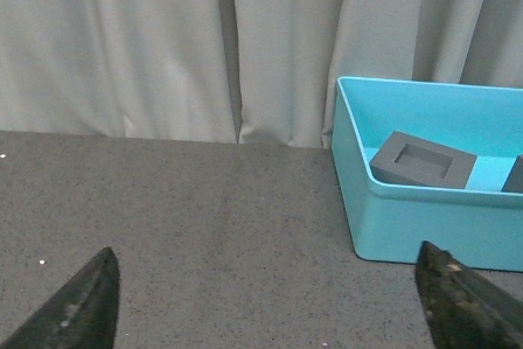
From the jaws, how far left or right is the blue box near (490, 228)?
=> Right 24.6 cm
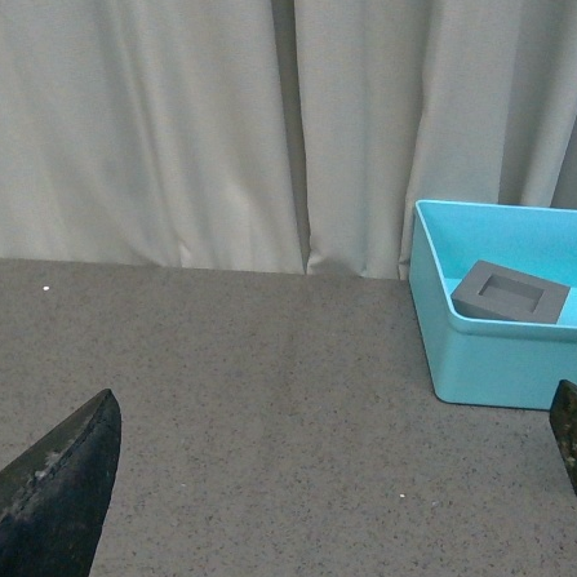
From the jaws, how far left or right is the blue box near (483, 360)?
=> Right 16.2 cm
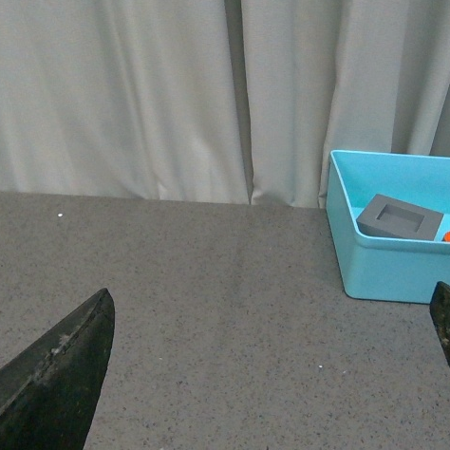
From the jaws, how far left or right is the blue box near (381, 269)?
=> Right 16.3 cm
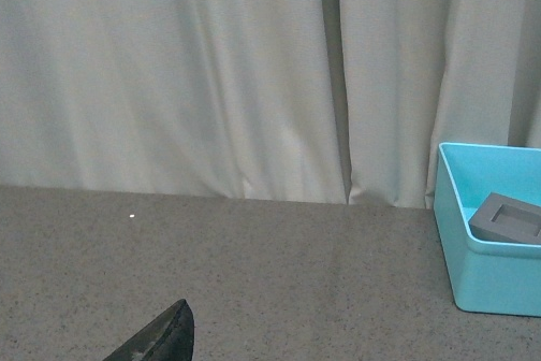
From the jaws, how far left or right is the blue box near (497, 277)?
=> Right 16.4 cm
